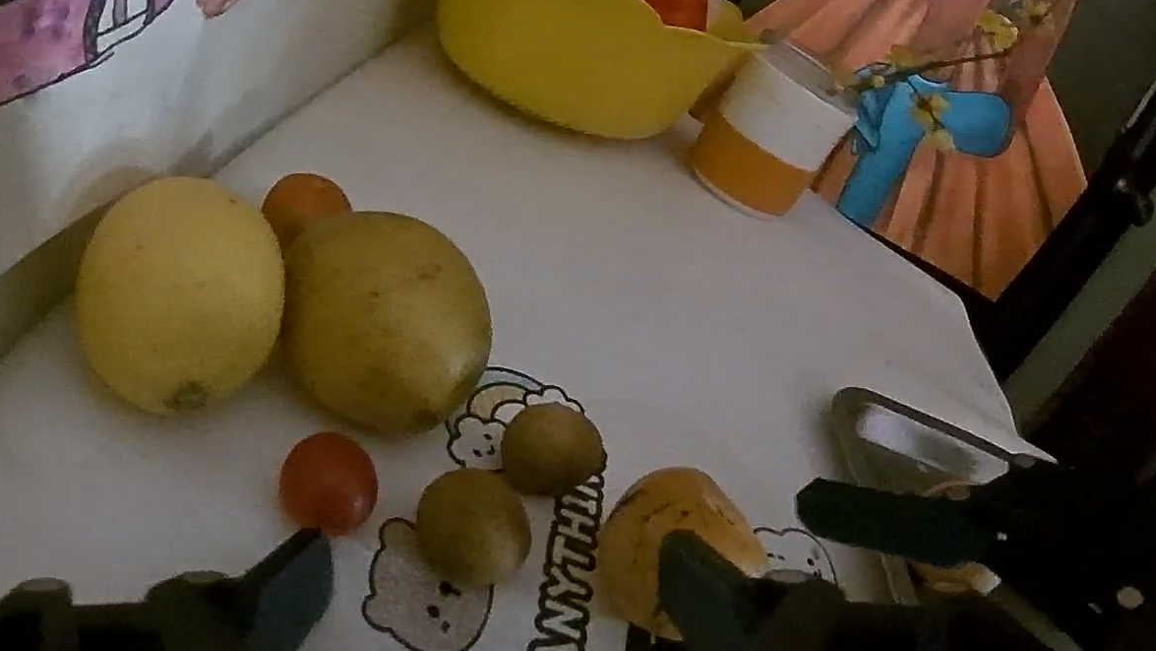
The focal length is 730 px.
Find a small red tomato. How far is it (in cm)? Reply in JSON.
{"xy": [329, 481], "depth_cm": 16.8}
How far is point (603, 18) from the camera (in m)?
0.330
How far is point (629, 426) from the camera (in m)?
0.252
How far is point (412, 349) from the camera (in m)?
0.179
